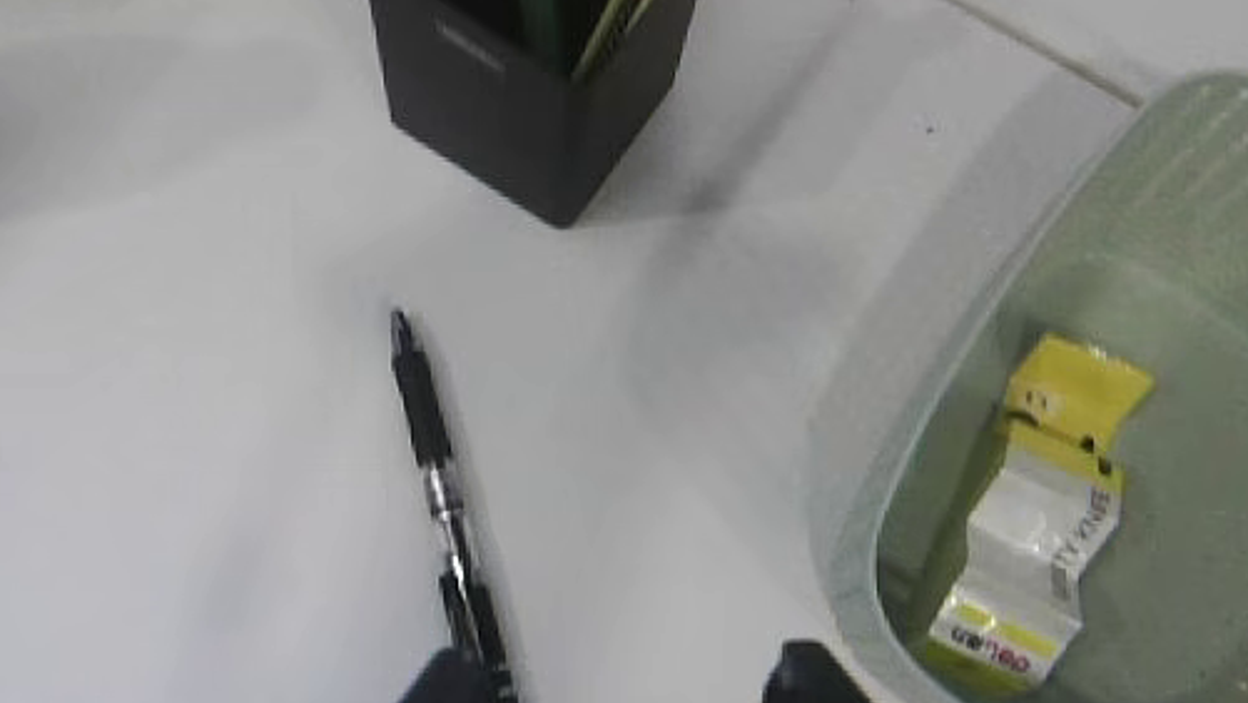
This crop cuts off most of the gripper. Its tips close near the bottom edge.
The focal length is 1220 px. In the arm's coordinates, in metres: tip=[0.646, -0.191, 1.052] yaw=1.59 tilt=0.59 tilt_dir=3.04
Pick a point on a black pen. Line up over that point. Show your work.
Black pen: pixel (469, 609)
Going straight down, the gripper lands at: (535, 634)
Error right in the picture ≈ -0.021 m
Error up in the picture ≈ 0.008 m
Picture right, in the arm's axes = (cos(yaw), sin(yaw)) = (cos(1.59), sin(1.59)) = (-0.019, 1.000)
Picture up, in the arm's axes = (-sin(yaw), cos(yaw)) = (-1.000, -0.019)
Move = error right · picture right + error up · picture up = -0.021 · (-0.019, 1.000) + 0.008 · (-1.000, -0.019) = (-0.008, -0.021) m
Goal = tip + move = (0.646, -0.191) + (-0.008, -0.021) = (0.638, -0.212) m
Length of the move = √((-0.008)² + (-0.021)²) = 0.022 m
Already lined up (within 0.02 m)? 0.022 ≥ 0.02, so no
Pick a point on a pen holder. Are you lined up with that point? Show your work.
Pen holder: pixel (469, 90)
Going straight down, the gripper lands at: (535, 634)
Error right in the picture ≈ -0.022 m
Error up in the picture ≈ 0.158 m
Picture right, in the arm's axes = (cos(yaw), sin(yaw)) = (cos(1.59), sin(1.59)) = (-0.019, 1.000)
Picture up, in the arm's axes = (-sin(yaw), cos(yaw)) = (-1.000, -0.019)
Move = error right · picture right + error up · picture up = -0.022 · (-0.019, 1.000) + 0.158 · (-1.000, -0.019) = (-0.158, -0.025) m
Goal = tip + move = (0.646, -0.191) + (-0.158, -0.025) = (0.488, -0.216) m
Length of the move = √((-0.158)² + (-0.025)²) = 0.160 m
Lined up (within 0.02 m)? 0.160 ≥ 0.02, so no
